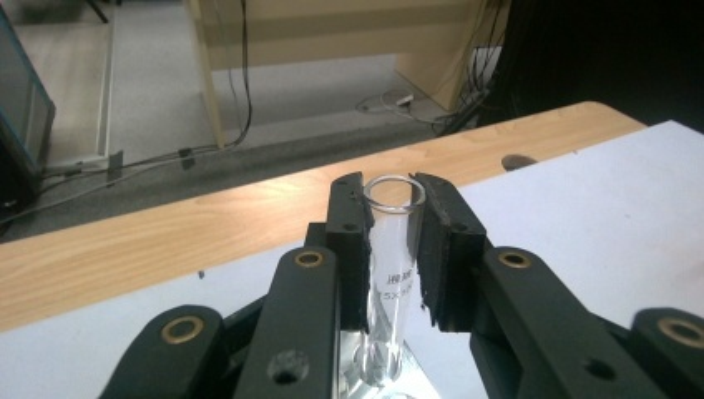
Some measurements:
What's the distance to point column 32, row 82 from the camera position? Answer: around 1.40 m
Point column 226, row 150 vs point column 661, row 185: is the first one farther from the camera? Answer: yes
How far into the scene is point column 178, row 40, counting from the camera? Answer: around 2.45 m
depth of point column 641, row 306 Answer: around 0.25 m
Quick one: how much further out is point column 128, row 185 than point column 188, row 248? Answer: around 1.05 m
